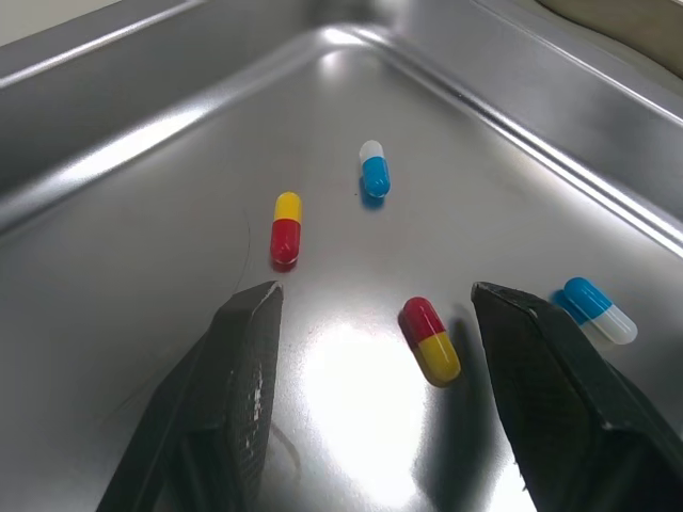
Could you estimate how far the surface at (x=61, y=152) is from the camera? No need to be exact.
about 11 centimeters
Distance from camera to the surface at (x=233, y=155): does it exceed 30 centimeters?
no
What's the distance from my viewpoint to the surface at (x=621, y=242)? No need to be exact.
about 13 centimeters
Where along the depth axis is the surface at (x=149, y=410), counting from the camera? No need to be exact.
about 6 centimeters
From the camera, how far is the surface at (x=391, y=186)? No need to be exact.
about 13 centimeters
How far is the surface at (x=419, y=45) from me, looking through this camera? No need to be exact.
about 15 centimeters
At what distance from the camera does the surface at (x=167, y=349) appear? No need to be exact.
about 10 centimeters
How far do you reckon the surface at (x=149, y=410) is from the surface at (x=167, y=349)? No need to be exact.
about 3 centimeters
